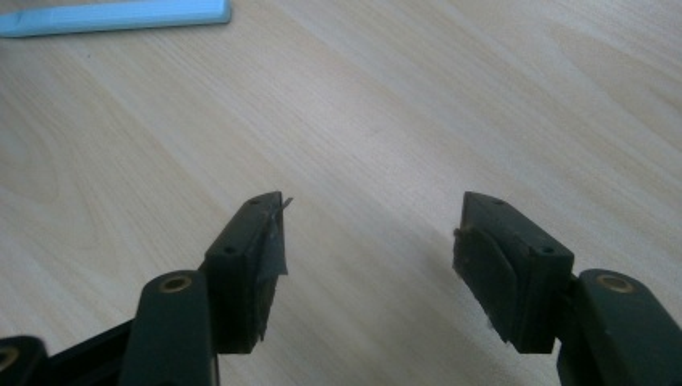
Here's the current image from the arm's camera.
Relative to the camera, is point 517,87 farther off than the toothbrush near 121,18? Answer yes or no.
no

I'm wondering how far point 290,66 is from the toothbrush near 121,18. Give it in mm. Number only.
85

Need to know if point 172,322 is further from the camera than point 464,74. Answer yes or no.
no

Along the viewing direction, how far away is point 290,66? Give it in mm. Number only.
153

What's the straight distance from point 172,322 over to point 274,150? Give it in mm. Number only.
97

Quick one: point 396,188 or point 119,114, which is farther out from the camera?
point 119,114

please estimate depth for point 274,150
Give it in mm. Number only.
144

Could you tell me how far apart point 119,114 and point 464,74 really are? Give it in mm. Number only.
152

